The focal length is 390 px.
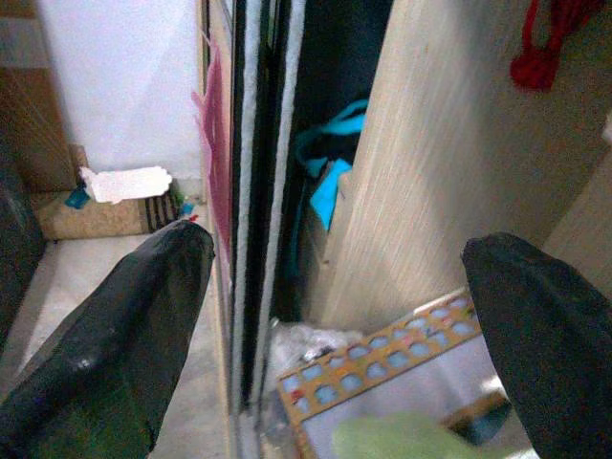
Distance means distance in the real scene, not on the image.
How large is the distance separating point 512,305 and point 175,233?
0.071 meters

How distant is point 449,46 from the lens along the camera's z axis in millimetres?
373

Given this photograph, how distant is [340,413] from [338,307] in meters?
0.157

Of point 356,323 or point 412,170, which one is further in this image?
point 356,323

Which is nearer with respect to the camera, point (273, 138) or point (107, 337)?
point (107, 337)

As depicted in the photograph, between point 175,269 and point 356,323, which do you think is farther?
point 356,323

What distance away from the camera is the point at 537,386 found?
2.82 inches

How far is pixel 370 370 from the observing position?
1.765ft

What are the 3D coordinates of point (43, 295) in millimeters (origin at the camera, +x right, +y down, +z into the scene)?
(-655, 175, 970)

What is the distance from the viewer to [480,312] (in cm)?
9.4

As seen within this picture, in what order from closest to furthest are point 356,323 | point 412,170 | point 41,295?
1. point 412,170
2. point 356,323
3. point 41,295

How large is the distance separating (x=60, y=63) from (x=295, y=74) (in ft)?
3.285

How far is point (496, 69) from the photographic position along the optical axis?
40.2 centimetres

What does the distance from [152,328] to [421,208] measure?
47.3cm

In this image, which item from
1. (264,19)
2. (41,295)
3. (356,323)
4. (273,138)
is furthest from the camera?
(41,295)

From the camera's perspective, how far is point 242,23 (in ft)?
1.055

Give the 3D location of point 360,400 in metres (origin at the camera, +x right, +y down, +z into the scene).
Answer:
(0.070, 0.226, 0.501)

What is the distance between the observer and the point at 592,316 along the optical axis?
6.1 cm

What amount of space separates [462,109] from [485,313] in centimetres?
38.4

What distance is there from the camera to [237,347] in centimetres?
61.3

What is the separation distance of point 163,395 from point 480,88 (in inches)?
17.21

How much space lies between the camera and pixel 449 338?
58.0cm

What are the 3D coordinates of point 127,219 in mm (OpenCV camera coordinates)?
(-519, -16, 1132)
